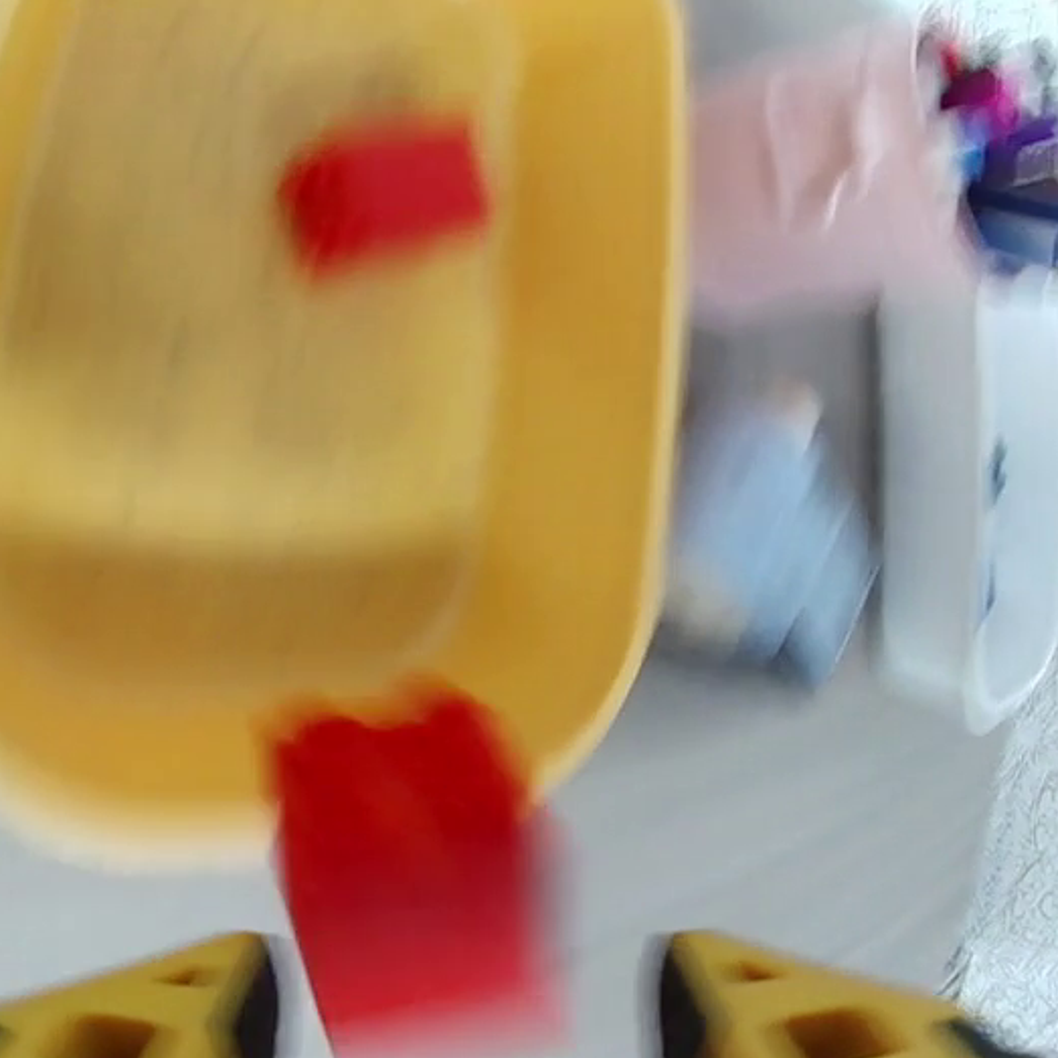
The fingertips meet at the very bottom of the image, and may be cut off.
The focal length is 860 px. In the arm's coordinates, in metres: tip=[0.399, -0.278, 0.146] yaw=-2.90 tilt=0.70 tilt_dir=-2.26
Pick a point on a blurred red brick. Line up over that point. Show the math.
Blurred red brick: at (415, 897)
Going straight down, the gripper lands at: (461, 990)
Offset right in the picture ≈ -0.009 m
Offset up in the picture ≈ 0.017 m
Picture right, in the arm's axes = (cos(yaw), sin(yaw)) = (cos(-2.90), sin(-2.90)) = (-0.971, -0.239)
Picture up, in the arm's axes = (-sin(yaw), cos(yaw)) = (0.239, -0.971)
Move = offset right · picture right + offset up · picture up = -0.009 · (-0.971, -0.239) + 0.017 · (0.239, -0.971) = (0.013, -0.014) m
Target = tip + move = (0.399, -0.278) + (0.013, -0.014) = (0.412, -0.292) m
Length of the move = √(0.013² + (-0.014)²) = 0.019 m
Lined up before moving (within 0.02 m)? 0.019 < 0.02, so yes
